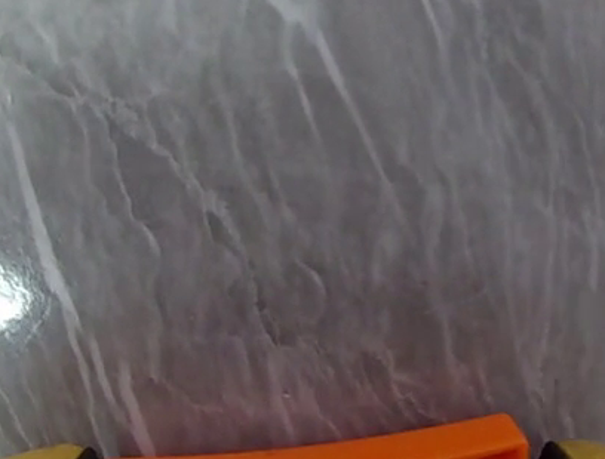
What's the z-distance of point (x=432, y=49) from the camera (centimeters)?
=> 8 cm
How far does the camera sit from point (x=367, y=82) (centimeters)?
=> 8 cm
In the actual world, point (x=432, y=49) is how far from point (x=501, y=219) (centimeters)?
=> 3 cm
From the camera, how far is point (x=381, y=333) (centimeters)?
=> 9 cm
What distance separates point (x=272, y=96) from the camera (centimeters)?
=> 8 cm
Depth estimate for point (x=43, y=273), please. I need it in centimeters.
=> 9 cm
If I'm looking through this camera, how far away is point (x=501, y=219) (centimeters)?
=> 9 cm
Give me the depth of point (x=107, y=404). I need it in centimeters.
=> 9 cm
